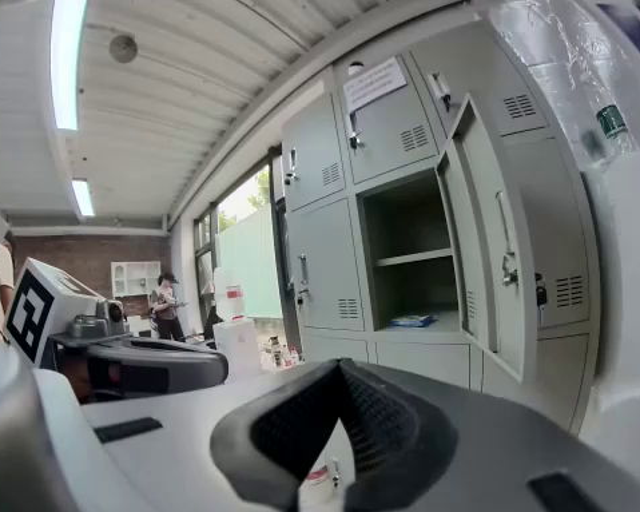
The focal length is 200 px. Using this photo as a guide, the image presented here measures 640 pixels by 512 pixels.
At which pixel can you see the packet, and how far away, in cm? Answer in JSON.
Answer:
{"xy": [413, 321], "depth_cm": 53.4}

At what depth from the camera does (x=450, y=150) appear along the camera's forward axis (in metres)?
0.32

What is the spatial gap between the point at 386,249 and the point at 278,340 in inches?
63.83

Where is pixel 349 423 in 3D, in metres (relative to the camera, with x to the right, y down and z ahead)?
(0.014, 0.091, 0.090)

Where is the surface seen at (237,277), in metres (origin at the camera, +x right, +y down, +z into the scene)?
(-0.730, 0.186, 1.728)

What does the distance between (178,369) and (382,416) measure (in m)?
0.14

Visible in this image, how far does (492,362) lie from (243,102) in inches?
99.80

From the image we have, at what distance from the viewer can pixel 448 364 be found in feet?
1.35

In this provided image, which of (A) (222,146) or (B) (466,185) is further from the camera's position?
(A) (222,146)

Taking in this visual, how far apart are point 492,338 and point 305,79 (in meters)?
1.94

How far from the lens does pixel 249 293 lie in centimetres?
241.1

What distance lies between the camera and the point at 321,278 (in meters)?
0.69

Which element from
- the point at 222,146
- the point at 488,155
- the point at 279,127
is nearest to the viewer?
the point at 488,155

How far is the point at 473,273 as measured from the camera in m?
0.34

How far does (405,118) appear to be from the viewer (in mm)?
482

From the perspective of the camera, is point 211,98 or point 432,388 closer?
point 432,388

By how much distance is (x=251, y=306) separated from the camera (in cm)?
238.6

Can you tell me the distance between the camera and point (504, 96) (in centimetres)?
30.0

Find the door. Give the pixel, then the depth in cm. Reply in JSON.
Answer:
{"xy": [484, 249], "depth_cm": 27.7}
